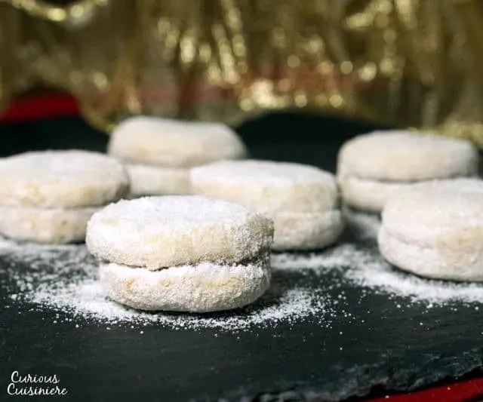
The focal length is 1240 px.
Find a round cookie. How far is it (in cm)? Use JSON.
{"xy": [176, 231], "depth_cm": 29.9}
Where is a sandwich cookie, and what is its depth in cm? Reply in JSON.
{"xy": [181, 253], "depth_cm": 29.8}
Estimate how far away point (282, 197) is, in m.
0.355
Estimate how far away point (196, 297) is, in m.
0.299
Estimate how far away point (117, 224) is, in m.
0.305
